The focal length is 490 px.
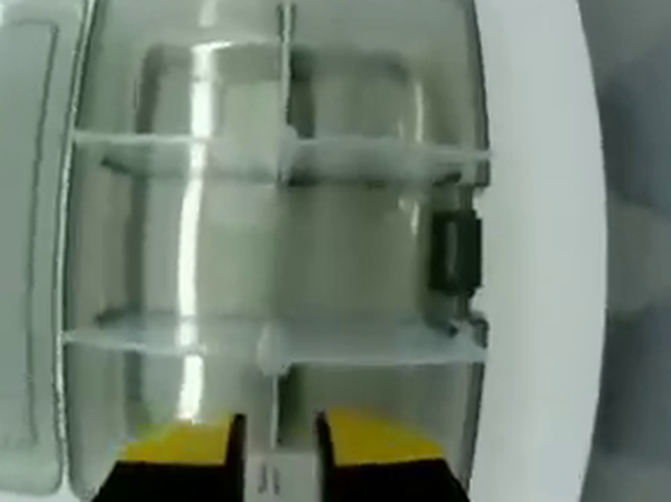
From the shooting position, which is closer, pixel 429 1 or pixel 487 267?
pixel 429 1

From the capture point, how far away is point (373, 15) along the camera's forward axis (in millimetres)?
142

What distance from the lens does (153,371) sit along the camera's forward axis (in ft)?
0.541

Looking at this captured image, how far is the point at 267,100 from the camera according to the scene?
6.74 inches

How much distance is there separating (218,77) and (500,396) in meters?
0.164

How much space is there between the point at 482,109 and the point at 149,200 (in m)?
0.116

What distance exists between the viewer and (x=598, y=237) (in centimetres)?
18.9

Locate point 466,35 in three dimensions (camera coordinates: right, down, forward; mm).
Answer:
(41, -63, 135)

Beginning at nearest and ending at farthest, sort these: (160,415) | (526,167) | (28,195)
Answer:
(28,195) < (160,415) < (526,167)

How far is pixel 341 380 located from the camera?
0.569 feet

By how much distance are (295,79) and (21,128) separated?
98 mm

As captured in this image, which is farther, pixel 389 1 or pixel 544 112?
pixel 544 112

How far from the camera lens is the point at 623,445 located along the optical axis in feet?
0.687

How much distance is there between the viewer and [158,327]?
151mm

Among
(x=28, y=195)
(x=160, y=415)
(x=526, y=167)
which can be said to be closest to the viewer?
(x=28, y=195)

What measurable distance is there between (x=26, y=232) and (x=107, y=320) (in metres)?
0.038

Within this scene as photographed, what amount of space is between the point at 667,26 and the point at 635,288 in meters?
0.132

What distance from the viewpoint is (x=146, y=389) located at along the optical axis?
6.46 inches

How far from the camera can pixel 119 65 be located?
13.9 centimetres

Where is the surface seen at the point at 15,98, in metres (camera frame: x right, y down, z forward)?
(-0.098, -0.046, 0.123)

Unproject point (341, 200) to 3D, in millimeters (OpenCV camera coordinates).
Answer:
(2, -18, 174)

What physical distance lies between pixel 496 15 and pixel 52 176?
0.598 ft
